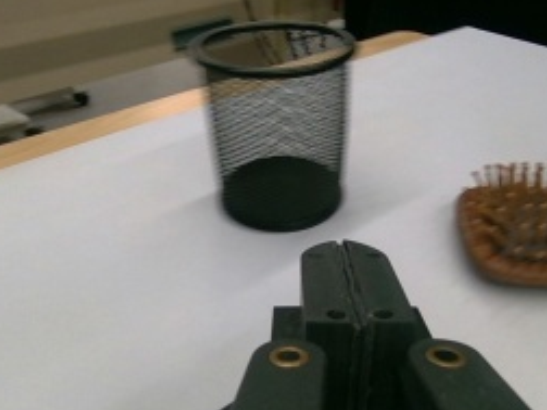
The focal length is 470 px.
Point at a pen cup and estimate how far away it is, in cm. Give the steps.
Pixel: (291, 116)
Opposite edges: (209, 126), (346, 126)
Span in pixels = 346 - 209 = 137 px
Physical span ≈ 7.7 cm
Distance = focal length * physical span / span in pixels = 470 * 7.7 / 137 = 26.4 cm
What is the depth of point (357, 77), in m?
0.48
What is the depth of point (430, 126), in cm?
38.7
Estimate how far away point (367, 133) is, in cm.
38.4
